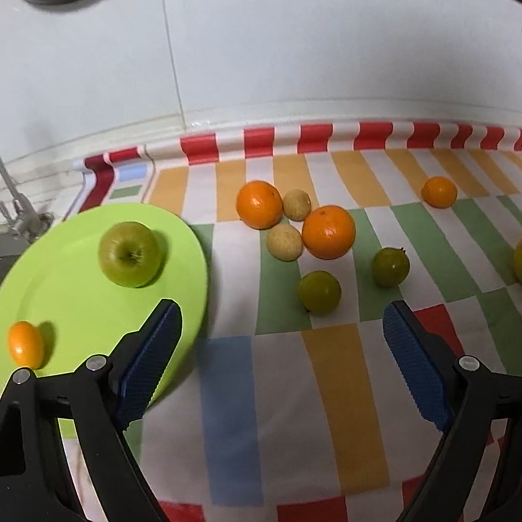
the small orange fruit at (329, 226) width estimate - 4 cm.
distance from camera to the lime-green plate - 21 cm.
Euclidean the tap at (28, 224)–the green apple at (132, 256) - 23 cm.
